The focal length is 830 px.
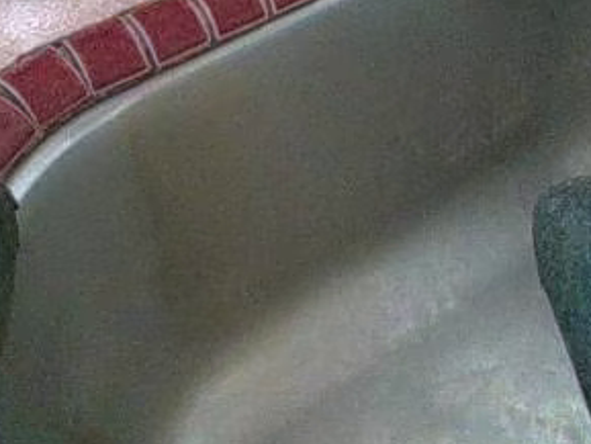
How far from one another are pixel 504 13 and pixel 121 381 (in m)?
0.184

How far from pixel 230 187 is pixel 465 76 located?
0.101 meters

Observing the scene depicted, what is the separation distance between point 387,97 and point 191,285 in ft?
0.304

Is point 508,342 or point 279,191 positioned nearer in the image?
point 279,191

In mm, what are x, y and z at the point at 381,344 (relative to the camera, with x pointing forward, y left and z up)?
(322, -32, -47)

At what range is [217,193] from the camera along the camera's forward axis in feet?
0.852

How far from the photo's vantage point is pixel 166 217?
0.249 m

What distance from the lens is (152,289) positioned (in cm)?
25.8

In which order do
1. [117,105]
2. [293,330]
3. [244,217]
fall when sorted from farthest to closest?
[293,330] → [244,217] → [117,105]

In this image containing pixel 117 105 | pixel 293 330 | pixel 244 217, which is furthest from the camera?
pixel 293 330

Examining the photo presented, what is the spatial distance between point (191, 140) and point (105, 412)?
0.092m

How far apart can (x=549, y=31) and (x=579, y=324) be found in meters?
0.242

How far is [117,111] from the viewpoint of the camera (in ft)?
0.727

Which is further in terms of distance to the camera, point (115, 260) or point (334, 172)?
point (334, 172)

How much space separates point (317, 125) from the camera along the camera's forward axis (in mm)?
271

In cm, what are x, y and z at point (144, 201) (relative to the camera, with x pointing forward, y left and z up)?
(23.9, 4.5, 0.6)

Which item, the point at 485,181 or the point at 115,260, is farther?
the point at 485,181

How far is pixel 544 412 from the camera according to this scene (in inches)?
11.89

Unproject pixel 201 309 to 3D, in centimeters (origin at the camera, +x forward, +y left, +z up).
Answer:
(28.3, 3.3, -3.0)

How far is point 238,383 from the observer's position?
12.11 inches

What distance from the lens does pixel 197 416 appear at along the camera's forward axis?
0.983ft

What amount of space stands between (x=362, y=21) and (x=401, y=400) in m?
0.141

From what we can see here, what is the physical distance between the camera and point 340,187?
29.5 cm
